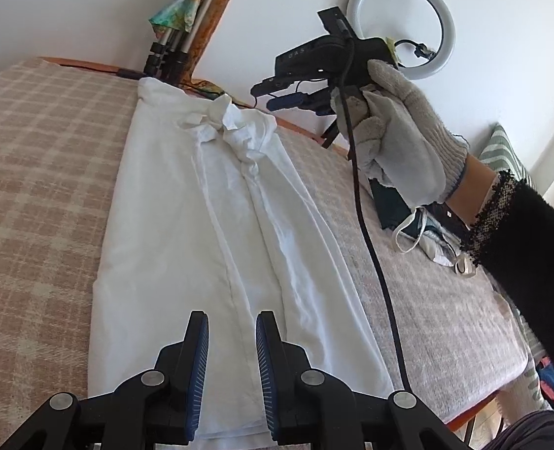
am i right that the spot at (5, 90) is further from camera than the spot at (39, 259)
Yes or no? Yes.
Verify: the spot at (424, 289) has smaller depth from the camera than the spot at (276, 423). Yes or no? No.
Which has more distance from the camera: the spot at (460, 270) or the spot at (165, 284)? The spot at (460, 270).
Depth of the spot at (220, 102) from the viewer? Approximately 443 millimetres.
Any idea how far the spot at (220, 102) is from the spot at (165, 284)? Approximately 345 millimetres.
